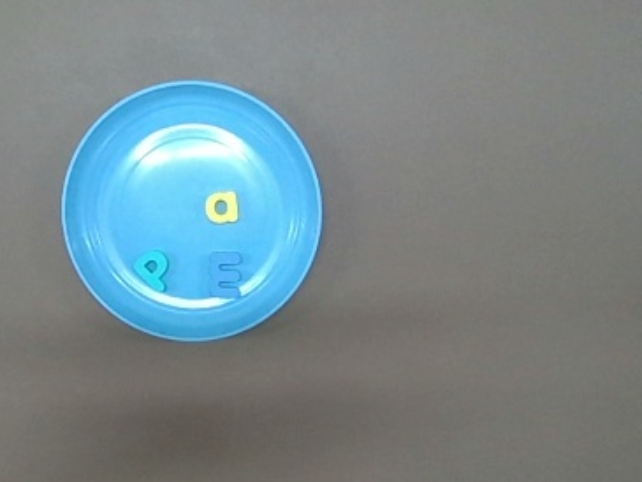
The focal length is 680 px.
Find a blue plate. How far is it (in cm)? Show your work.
Position in the image: (190, 185)
Edges: (62, 211), (321, 211)
Span in the image = 321 - 62 = 259 px
Physical span ≈ 19.7 cm
Depth = focal length · physical span / span in the image = 680 · 19.7 / 259 = 51.7 cm
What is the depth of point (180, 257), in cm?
54.5
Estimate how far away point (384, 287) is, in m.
0.553
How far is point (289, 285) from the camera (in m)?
0.528
